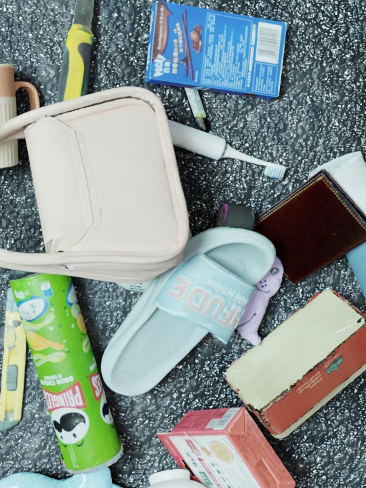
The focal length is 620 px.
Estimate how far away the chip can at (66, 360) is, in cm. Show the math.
Opposite edges: (37, 273), (96, 469)
Real size across the line of sight ~ 23.3 cm
Apparent size = sqrt((96 - 37)**2 + (469 - 273)**2) = 205 px
Distance from the camera = focal length * real size / apparent size = 620 * 23.3 / 205 = 70.5 cm
